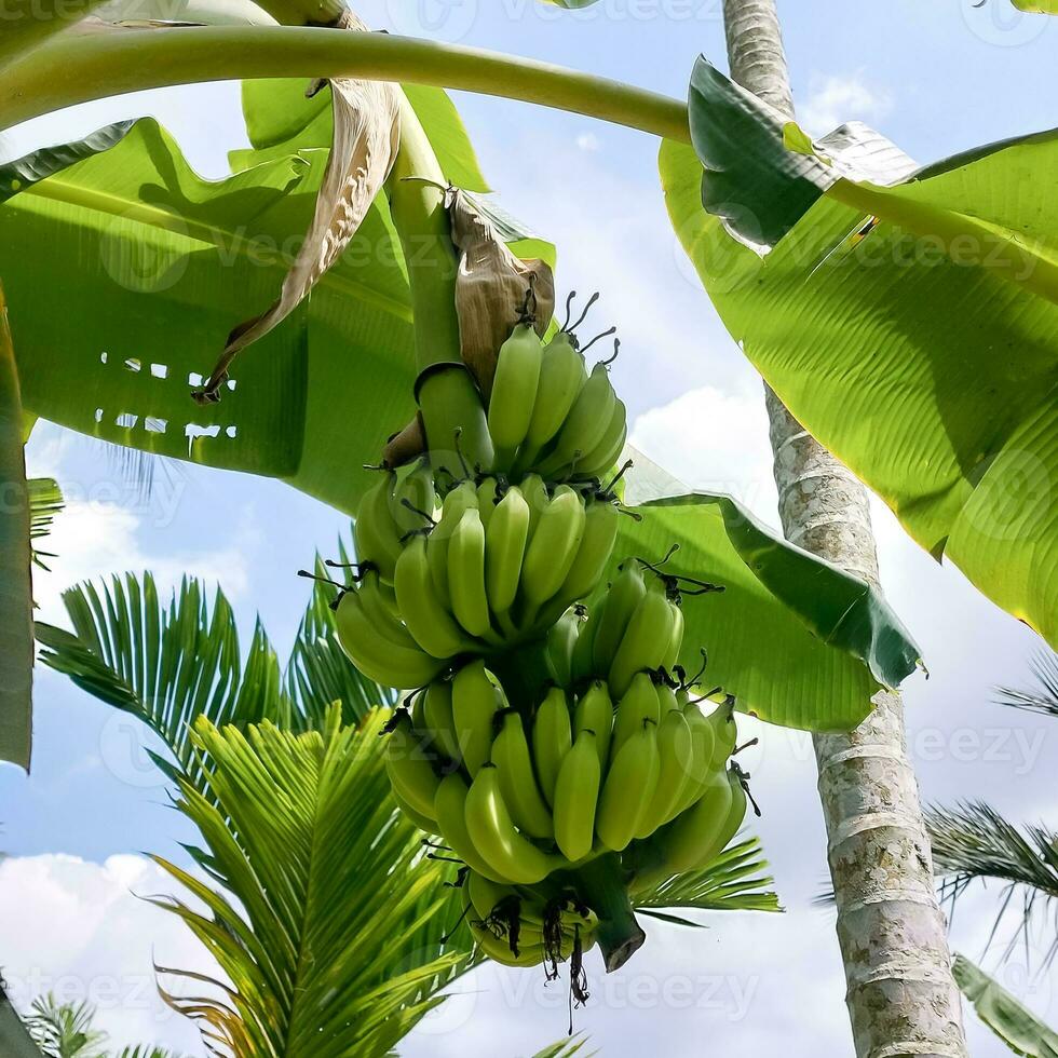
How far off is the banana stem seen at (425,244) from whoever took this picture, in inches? 58.8 inches
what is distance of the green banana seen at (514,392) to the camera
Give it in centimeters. 139.4 centimeters
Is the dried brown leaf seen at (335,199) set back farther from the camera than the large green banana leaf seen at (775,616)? no
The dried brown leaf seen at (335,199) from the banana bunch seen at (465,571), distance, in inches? 14.1 inches
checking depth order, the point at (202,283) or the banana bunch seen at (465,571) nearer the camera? the banana bunch seen at (465,571)
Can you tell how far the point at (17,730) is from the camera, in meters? 1.324 meters
